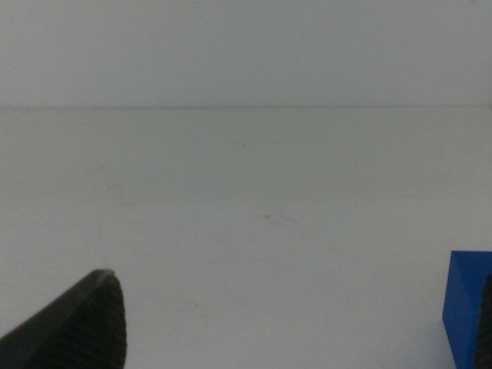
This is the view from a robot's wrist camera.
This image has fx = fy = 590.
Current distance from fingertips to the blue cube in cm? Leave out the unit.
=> 22.3
